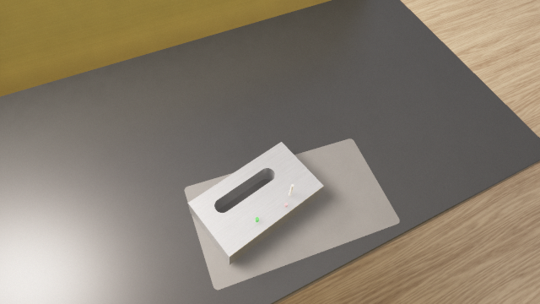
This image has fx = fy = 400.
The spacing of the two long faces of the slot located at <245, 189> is 0.028 m.
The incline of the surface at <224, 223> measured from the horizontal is 0 deg.
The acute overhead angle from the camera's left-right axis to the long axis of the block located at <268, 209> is 39 deg.
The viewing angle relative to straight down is 32 deg.
